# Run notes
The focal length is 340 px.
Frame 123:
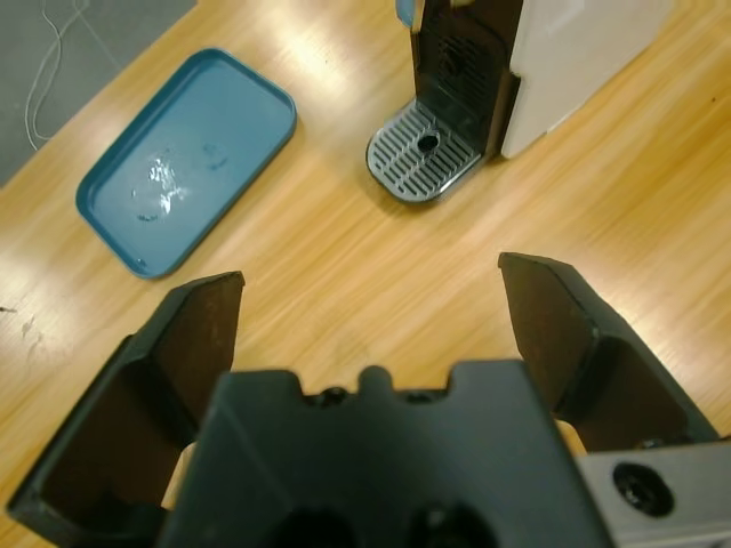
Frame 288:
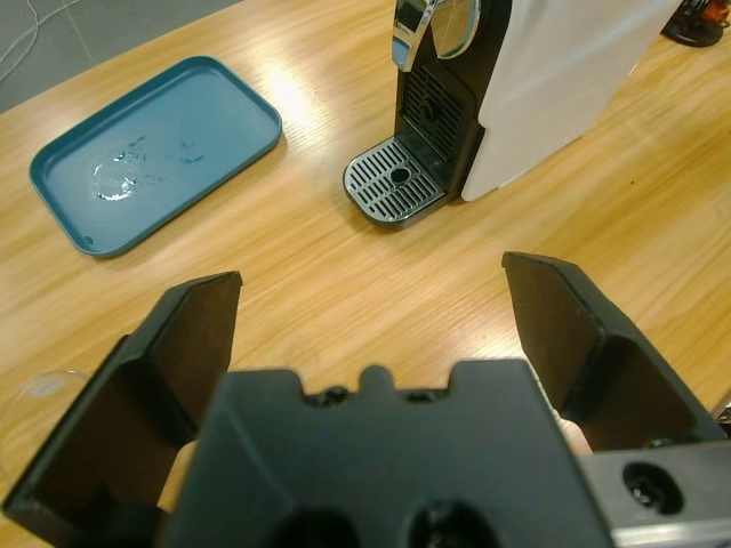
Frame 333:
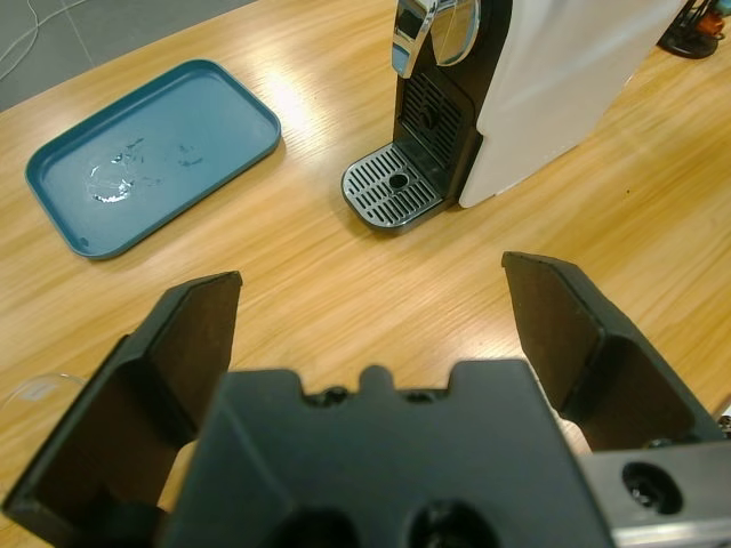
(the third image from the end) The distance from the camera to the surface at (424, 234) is thirty centimetres.
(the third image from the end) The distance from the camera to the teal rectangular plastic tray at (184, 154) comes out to thirty-six centimetres.
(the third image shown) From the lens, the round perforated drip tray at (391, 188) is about thirty-two centimetres away.
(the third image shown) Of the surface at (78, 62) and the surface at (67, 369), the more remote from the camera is the surface at (78, 62).
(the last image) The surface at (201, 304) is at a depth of nine centimetres.
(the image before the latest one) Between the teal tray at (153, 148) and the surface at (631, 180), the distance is fifty centimetres.
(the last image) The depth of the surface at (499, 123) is twenty-four centimetres.
